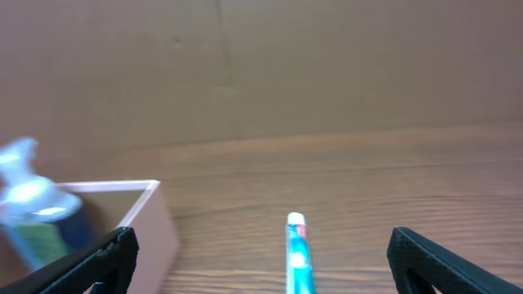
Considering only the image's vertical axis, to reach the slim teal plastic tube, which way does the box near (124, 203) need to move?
Down
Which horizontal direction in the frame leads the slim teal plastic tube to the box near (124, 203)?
Left
